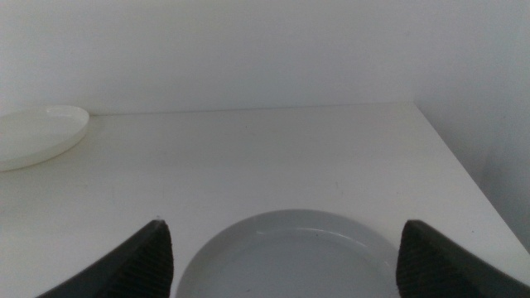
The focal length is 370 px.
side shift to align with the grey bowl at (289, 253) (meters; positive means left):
-0.015
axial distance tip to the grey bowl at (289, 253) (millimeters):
189
